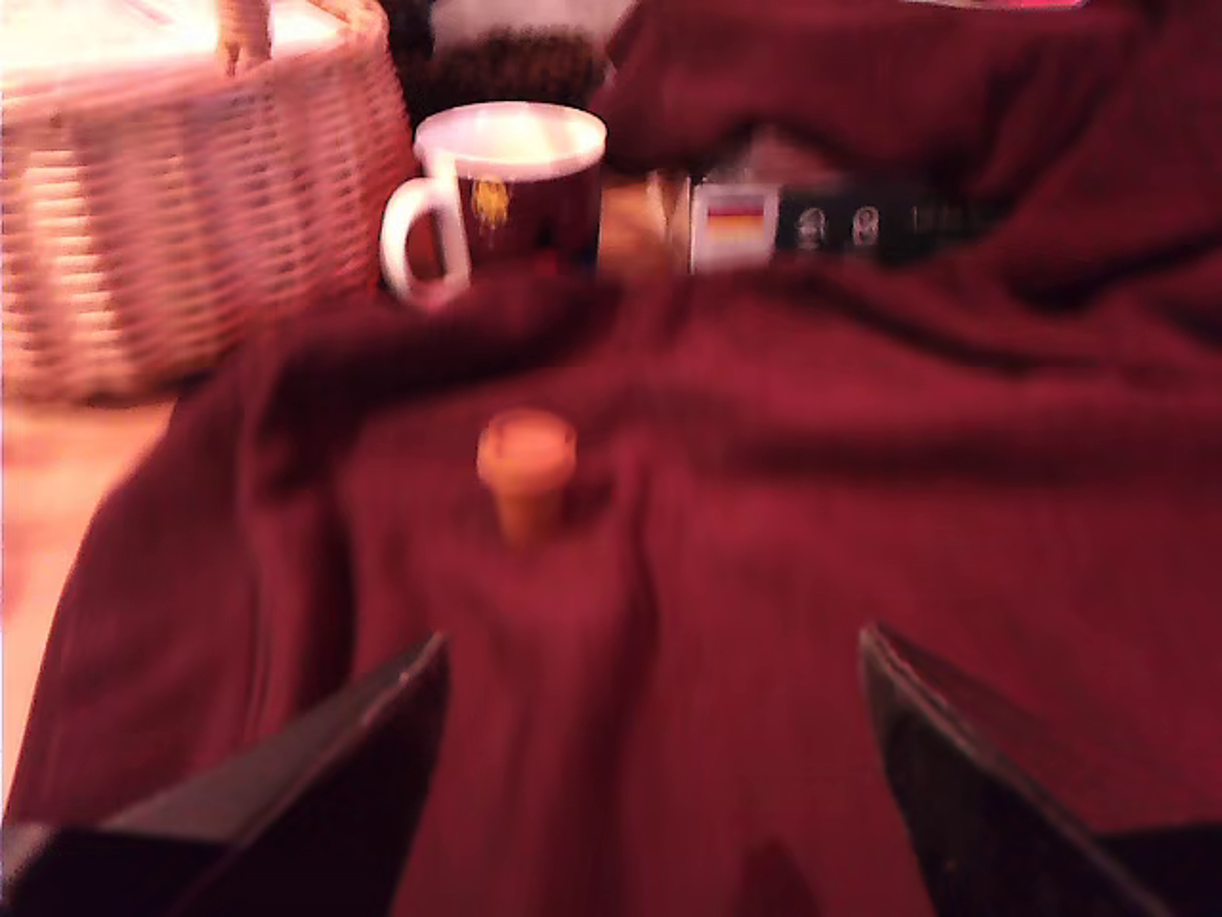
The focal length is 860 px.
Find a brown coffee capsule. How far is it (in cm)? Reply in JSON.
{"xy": [522, 470], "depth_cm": 26.0}
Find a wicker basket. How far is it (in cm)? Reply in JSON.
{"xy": [184, 213], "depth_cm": 31.1}
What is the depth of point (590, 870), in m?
0.194
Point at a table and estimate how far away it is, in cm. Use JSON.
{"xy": [804, 499], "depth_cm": 29.9}
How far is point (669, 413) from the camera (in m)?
0.322
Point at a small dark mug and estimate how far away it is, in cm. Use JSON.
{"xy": [501, 191], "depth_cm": 35.1}
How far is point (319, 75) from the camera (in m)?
0.330
